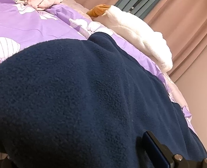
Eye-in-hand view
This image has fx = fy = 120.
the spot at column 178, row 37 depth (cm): 115.1
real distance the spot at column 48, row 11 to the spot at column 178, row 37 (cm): 136.9
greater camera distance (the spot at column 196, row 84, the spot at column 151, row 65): spot at column 196, row 84
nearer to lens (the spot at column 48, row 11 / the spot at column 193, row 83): spot at column 48, row 11
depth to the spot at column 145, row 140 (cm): 9.3
